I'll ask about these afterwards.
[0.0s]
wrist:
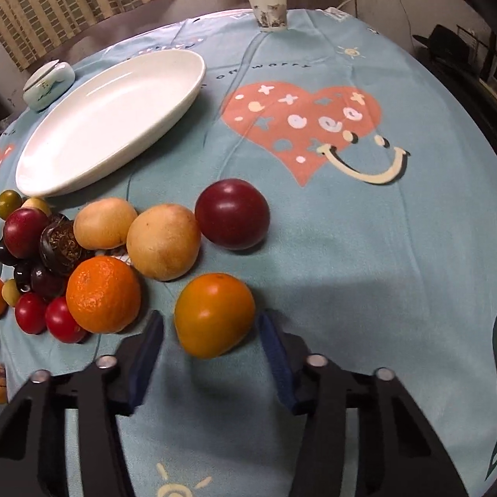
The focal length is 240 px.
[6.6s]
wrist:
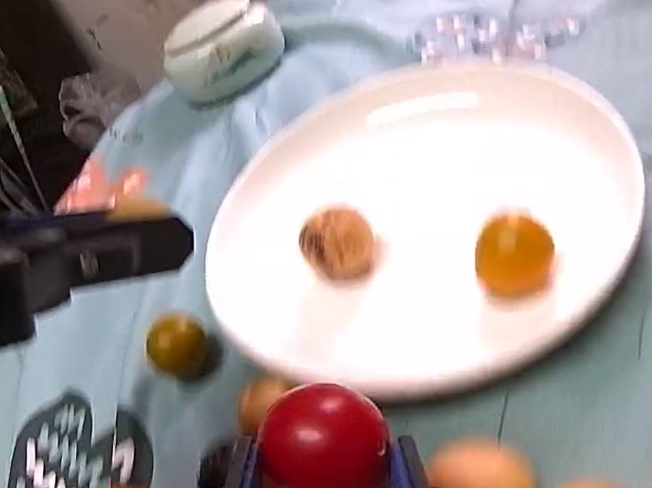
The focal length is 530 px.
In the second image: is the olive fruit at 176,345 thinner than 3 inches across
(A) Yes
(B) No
(A)
